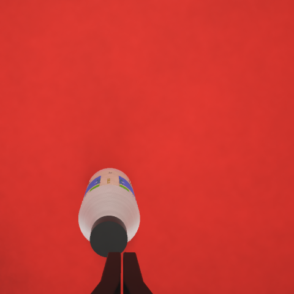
What advance is still needed to bring the fingertips level with the bottle at pixel (109, 212), in millimetres?
107
Sideways move to line up with the bottle at pixel (109, 212), please. Measure in millimetres. Positive means right.
-11
